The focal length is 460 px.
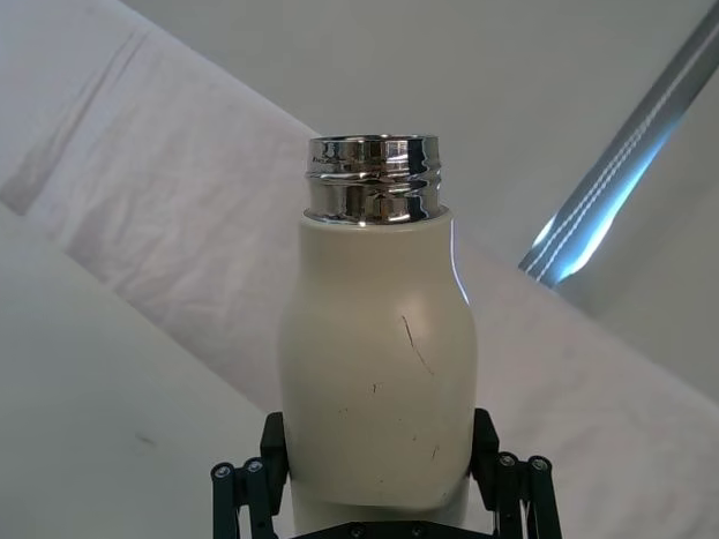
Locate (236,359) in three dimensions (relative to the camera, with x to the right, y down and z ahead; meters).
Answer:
(-0.166, 0.121, 0.608)

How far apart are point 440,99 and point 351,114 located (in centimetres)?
16.8

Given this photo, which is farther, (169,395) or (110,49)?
(110,49)

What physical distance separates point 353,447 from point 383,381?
2.5 centimetres

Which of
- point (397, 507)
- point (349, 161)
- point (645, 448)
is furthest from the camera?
point (645, 448)

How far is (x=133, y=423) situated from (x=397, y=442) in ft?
1.10

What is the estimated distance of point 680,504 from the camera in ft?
1.70

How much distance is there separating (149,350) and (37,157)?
0.38m

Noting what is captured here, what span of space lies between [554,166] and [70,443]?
0.75 metres

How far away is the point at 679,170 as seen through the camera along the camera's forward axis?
73.4cm

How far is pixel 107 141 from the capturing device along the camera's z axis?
25.05 inches

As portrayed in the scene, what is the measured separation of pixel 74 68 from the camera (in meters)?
0.64

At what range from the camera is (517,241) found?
0.78 m

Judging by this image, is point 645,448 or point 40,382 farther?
point 645,448

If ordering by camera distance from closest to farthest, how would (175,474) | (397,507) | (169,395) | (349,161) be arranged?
(349,161) → (397,507) → (175,474) → (169,395)

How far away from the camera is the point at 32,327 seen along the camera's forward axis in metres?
0.42

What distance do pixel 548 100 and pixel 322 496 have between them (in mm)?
767

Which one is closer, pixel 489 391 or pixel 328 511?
pixel 328 511

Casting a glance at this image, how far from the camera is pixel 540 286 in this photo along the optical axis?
0.55m

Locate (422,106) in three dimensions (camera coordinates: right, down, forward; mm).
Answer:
(109, -279, 783)

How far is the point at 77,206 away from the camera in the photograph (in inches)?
25.42

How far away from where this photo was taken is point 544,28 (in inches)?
28.74

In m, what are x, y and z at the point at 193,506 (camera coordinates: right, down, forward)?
(-0.129, 0.184, 0.347)
